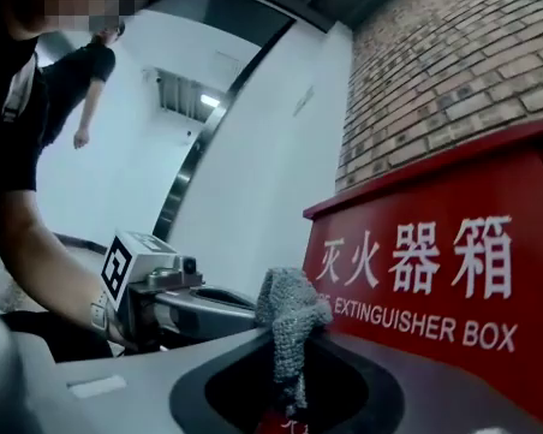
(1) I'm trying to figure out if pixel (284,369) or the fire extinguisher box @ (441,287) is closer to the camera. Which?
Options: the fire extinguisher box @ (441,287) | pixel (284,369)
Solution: pixel (284,369)
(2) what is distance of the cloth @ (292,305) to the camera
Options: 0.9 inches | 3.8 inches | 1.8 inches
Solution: 3.8 inches
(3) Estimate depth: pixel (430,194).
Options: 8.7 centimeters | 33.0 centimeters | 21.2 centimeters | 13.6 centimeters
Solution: 13.6 centimeters
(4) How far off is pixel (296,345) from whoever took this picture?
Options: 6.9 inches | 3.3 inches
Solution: 3.3 inches
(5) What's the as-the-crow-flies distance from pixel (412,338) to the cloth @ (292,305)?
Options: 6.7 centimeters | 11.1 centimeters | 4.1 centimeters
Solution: 11.1 centimeters
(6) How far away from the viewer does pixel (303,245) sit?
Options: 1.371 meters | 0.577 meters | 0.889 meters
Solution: 0.577 meters
